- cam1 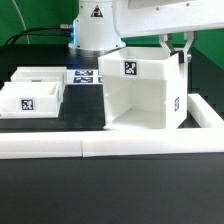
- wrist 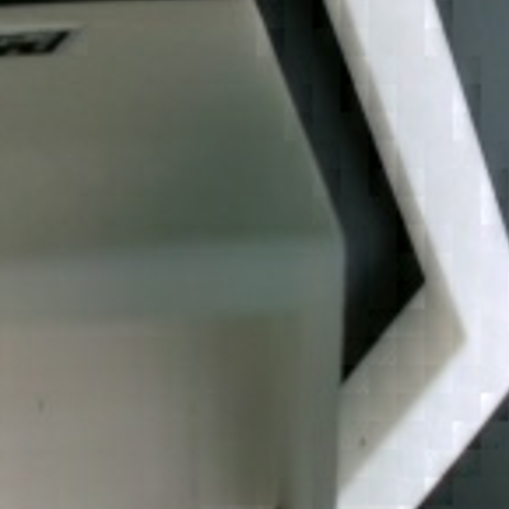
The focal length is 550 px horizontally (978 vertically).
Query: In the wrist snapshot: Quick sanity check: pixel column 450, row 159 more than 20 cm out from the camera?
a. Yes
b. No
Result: b
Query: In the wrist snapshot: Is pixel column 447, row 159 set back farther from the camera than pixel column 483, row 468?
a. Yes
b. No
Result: b
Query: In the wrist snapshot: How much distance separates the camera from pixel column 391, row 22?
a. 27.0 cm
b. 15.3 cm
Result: b
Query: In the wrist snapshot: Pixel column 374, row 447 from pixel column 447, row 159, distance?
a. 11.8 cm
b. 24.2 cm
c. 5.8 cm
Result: c
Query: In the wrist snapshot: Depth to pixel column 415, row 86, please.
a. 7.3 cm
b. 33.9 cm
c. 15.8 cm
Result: c
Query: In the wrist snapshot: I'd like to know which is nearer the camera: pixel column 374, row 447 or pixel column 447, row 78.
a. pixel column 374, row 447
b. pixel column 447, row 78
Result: b
